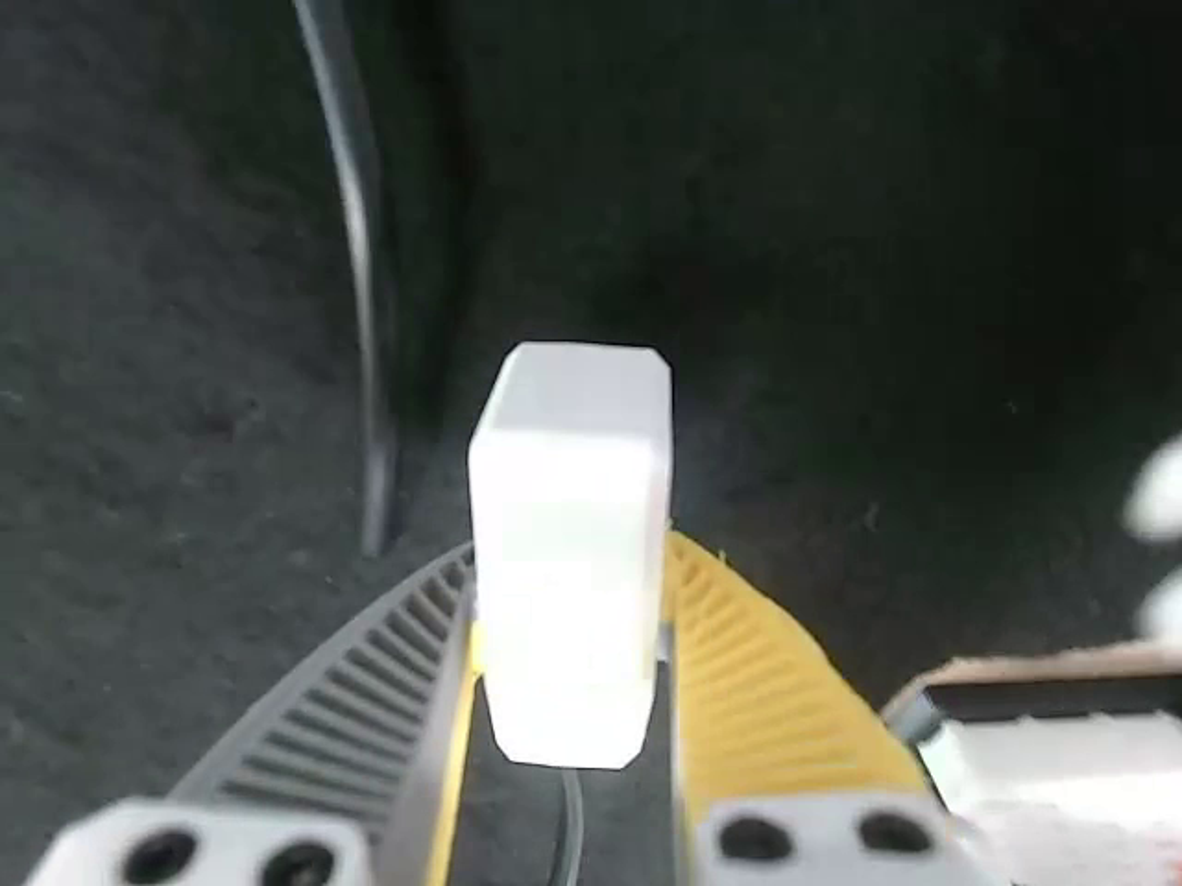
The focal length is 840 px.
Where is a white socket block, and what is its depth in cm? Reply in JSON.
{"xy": [573, 443], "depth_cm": 9.0}
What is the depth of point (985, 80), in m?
0.113
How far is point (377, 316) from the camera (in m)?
0.121
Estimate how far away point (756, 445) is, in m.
0.140
